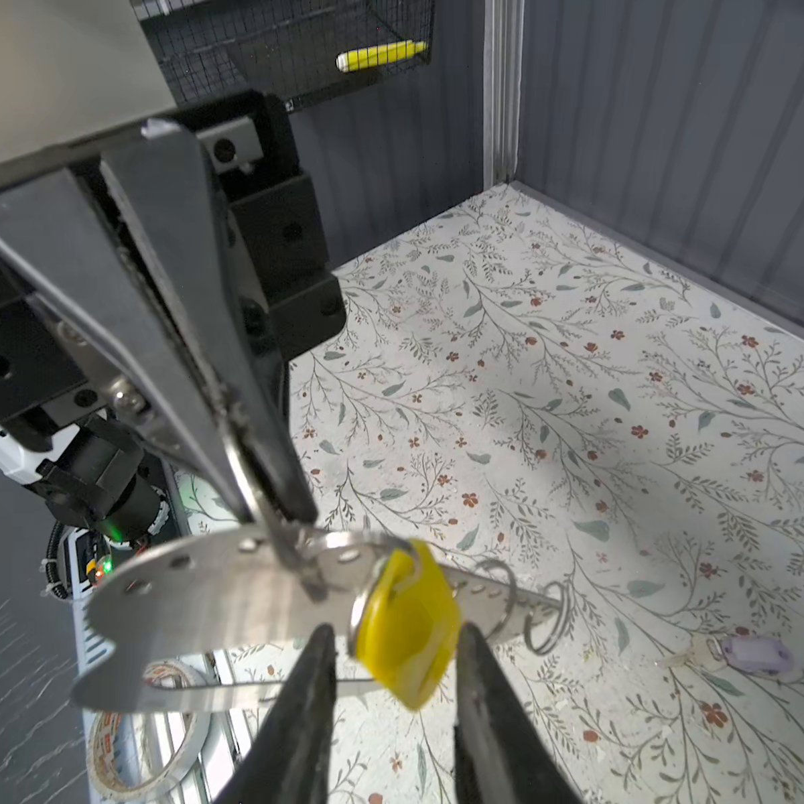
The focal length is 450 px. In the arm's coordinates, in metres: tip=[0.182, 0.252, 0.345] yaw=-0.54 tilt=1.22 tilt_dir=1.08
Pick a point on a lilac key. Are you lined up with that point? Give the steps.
Lilac key: pixel (756, 654)
Where the gripper would land if lowered vertically: (462, 793)
Offset right in the picture ≈ 0.238 m
Offset up in the picture ≈ 0.078 m
Picture right, in the arm's axes = (cos(yaw), sin(yaw)) = (cos(-0.54), sin(-0.54)) = (0.858, -0.514)
Picture up, in the arm's axes = (-sin(yaw), cos(yaw)) = (0.514, 0.858)
Move = offset right × picture right + offset up × picture up = 0.238 × (0.858, -0.514) + 0.078 × (0.514, 0.858) = (0.244, -0.055) m
New position = tip + move = (0.182, 0.252) + (0.244, -0.055) = (0.426, 0.197) m
Distance to move = √(0.244² + (-0.055)²) = 0.250 m
Lined up (within 0.02 m)? 0.250 ≥ 0.02, so no
